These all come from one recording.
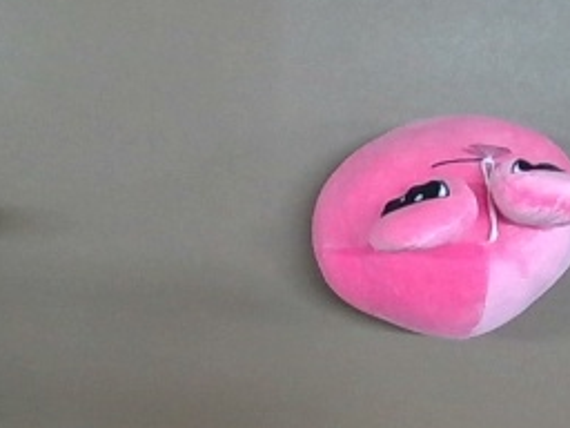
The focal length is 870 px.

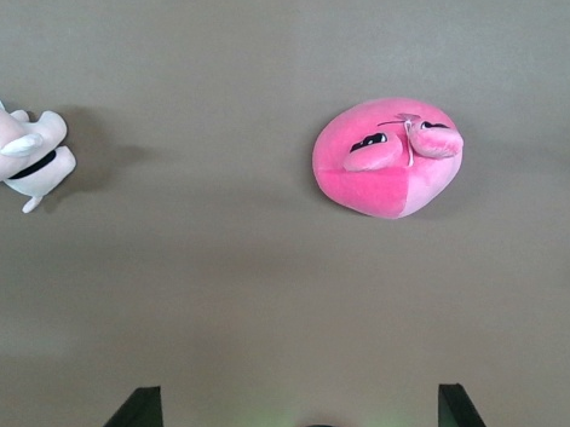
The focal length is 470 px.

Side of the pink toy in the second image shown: right.
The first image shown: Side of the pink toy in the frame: right.
